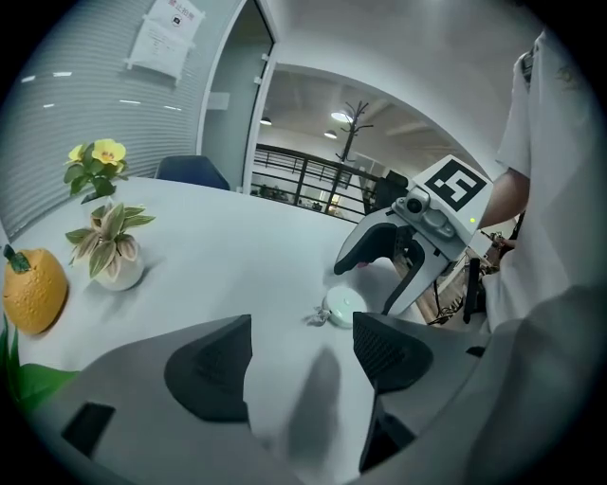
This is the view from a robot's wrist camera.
Between the surface at 266,352 and the tape measure at 345,305, the lens is nearest to the surface at 266,352.
Between the surface at 383,352 and the surface at 234,243, the lens is nearest to the surface at 383,352.
Between the surface at 285,134 and the surface at 313,182, the lens is nearest to the surface at 313,182.
Between the surface at 395,257 and the surface at 321,293, the lens is nearest to the surface at 321,293.
The 3D distance between the surface at 266,352 and the tape measure at 345,305 comes to 3.8 inches.
Measured in 3D, the distance from the surface at 321,293 to the surface at 395,257 is 5.2 inches.
